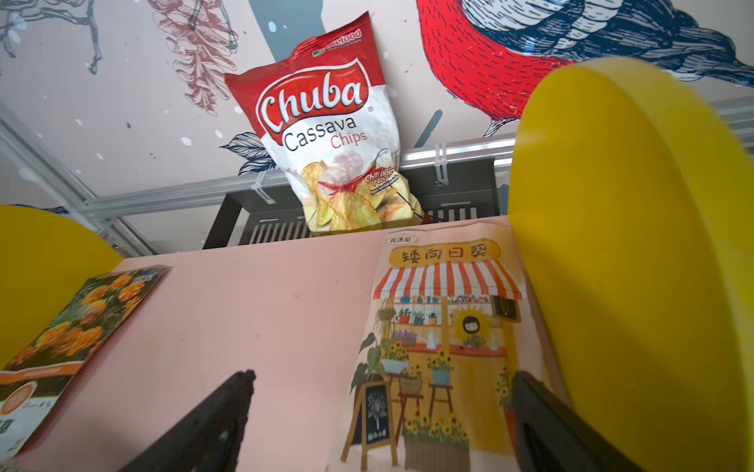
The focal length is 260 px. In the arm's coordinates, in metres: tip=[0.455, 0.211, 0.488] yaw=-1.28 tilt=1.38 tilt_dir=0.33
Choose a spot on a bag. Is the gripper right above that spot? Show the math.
Bag: pixel (312, 100)
Spot straight below the gripper: (405, 447)
Offset right in the picture ≈ -0.068 m
Offset up in the picture ≈ 0.272 m
Picture right, in the arm's axes = (cos(yaw), sin(yaw)) = (cos(-1.28), sin(-1.28)) = (0.287, -0.958)
Picture up, in the arm's axes = (-sin(yaw), cos(yaw)) = (0.958, 0.287)
Move = offset right * picture right + offset up * picture up = -0.068 * (0.287, -0.958) + 0.272 * (0.958, 0.287) = (0.241, 0.143) m
Goal = tip + move = (0.455, 0.211) + (0.241, 0.143) = (0.696, 0.354) m
Length of the move = sqrt(0.241^2 + 0.143^2) = 0.280 m
Lined up (within 0.02 m)? 0.280 >= 0.02, so no
